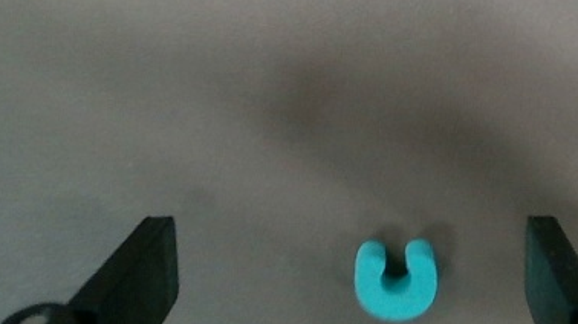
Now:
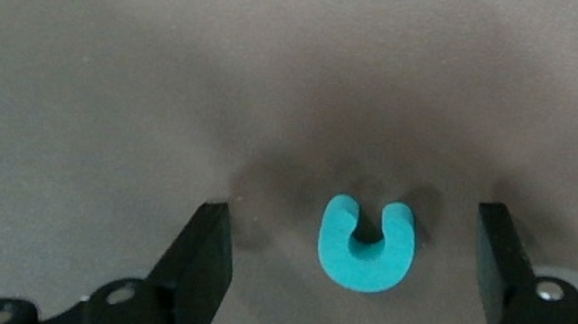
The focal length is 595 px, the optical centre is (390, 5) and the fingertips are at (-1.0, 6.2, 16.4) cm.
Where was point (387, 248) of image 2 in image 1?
[413, 279]
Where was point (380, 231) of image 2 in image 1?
[405, 266]
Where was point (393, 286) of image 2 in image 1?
[425, 308]
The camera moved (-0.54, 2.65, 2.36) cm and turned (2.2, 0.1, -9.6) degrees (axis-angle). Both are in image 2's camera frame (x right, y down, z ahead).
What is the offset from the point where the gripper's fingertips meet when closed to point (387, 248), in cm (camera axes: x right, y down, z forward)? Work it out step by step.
In image 1: (413, 279)
Lens distortion: small
With the camera's turn undone = (413, 279) rotated by (-2.2, -0.1, 9.6) degrees = (364, 307)
Disparity in y = 307 − 248 = 59 px
Pixels from centre = 307 − 5 = 302 px
Depth = (focal length × move down − pixels from centre × move ahead) / disparity = (595 × 2.65 − 302 × 2.36) / 59 = (1576.75 − 712.72) / 59 = 864.03 / 59 = 14.6 cm
Right of the camera = (x − centre x) × depth / focal length = (387 − 390) × 14.6 / 595 = -0.1 cm
Down from the camera = (y − centre y) × depth / focal length = (248 − 5) × 14.6 / 595 = 6.0 cm
From the fingertips = (right, down, depth) − fingertips = (-0.1, 6.0, 14.6) − (-1.0, 6.2, 16.4) = (0.9, -0.2, -1.8) cm
Between the fingers? yes
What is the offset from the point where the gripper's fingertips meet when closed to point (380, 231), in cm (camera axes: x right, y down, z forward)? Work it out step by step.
In image 1: (405, 266)
Lens distortion: small
With the camera's turn undone = (405, 266) rotated by (-2.2, -0.1, 9.6) degrees = (358, 292)
Disparity in y = 292 − 231 = 61 px
Pixels from centre = 292 − 5 = 287 px
Depth = (focal length × move down − pixels from centre × move ahead) / disparity = (595 × 2.65 − 287 × 2.36) / 61 = (1576.75 − 677.32) / 61 = 899.43 / 61 = 14.7 cm
Right of the camera = (x − centre x) × depth / focal length = (380 − 390) × 14.7 / 595 = -0.2 cm
Down from the camera = (y − centre y) × depth / focal length = (231 − 5) × 14.7 / 595 = 5.6 cm
From the fingertips = (right, down, depth) − fingertips = (-0.2, 5.6, 14.7) − (-1.0, 6.2, 16.4) = (0.8, -0.6, -1.7) cm
Between the fingers? yes
